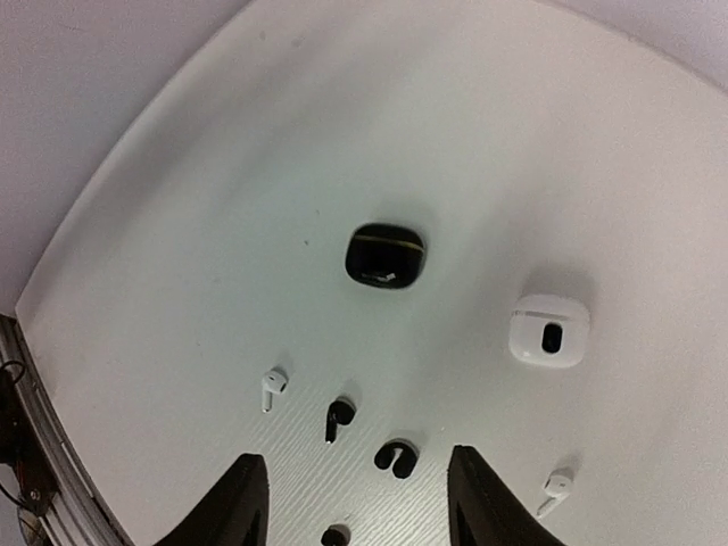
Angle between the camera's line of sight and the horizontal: 67°
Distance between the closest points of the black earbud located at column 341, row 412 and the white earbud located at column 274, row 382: 0.037 m
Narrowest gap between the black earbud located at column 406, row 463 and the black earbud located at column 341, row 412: 0.029 m
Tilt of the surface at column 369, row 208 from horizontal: 0°
